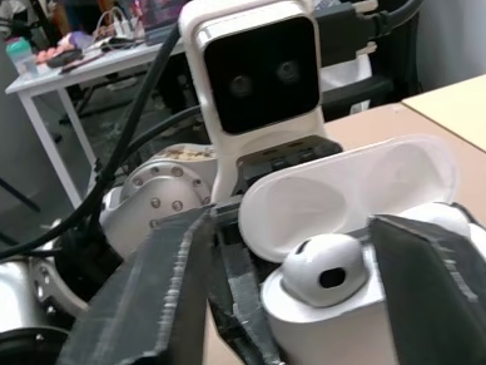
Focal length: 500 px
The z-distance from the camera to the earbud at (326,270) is 10.8 centimeters.
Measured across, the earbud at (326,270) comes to 1.9 centimeters.
